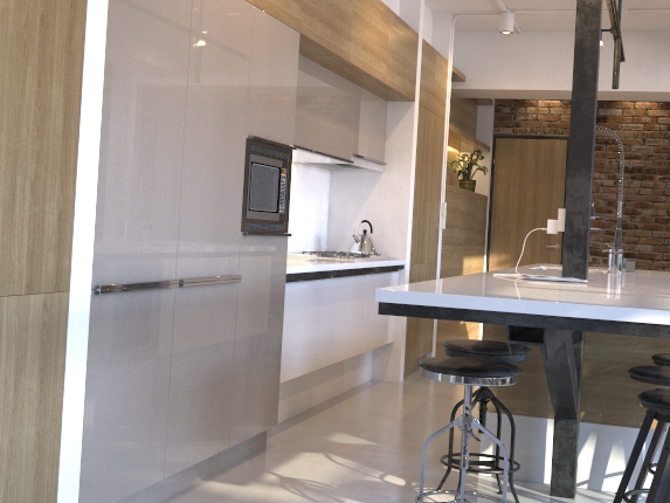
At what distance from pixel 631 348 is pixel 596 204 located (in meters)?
6.29

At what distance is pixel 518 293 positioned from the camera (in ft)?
10.1

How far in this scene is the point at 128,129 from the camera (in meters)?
3.39

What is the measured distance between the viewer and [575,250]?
4.34m

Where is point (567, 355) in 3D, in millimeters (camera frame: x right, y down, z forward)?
(811, 360, 3637)

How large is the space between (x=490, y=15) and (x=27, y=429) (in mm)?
6272

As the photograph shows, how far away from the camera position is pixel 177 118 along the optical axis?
374 cm

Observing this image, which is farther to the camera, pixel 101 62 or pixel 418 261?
pixel 418 261

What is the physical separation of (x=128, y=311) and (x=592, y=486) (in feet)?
7.35

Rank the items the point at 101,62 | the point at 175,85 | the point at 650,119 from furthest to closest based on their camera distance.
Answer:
1. the point at 650,119
2. the point at 175,85
3. the point at 101,62

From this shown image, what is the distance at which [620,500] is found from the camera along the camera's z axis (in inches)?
148

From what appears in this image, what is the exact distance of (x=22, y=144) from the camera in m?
2.84

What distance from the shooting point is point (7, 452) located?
287cm

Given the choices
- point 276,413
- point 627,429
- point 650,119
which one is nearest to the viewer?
point 627,429

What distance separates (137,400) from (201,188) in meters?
0.87

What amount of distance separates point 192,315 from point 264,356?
0.85 m

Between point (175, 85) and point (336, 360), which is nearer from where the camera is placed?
point (175, 85)

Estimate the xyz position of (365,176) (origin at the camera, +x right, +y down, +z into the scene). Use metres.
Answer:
(0.22, -0.54, 7.45)

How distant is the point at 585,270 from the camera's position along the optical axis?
4333mm

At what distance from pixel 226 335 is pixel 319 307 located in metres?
1.41

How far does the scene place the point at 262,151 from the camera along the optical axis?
4.63 m

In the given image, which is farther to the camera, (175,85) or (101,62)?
(175,85)

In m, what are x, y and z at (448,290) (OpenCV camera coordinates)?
(0.32, 0.11, 2.97)
